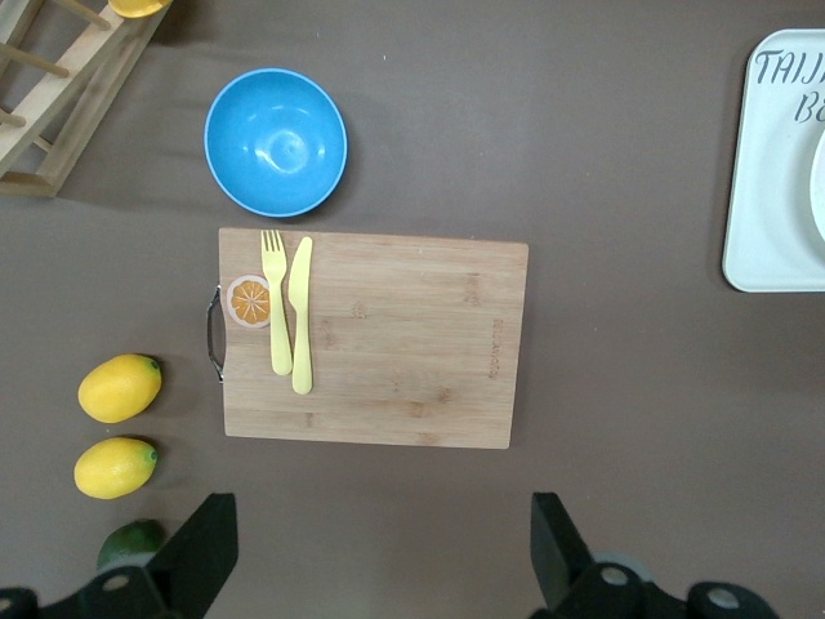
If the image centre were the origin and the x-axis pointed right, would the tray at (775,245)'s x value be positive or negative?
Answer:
Positive.
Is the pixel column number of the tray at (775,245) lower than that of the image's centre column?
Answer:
No.
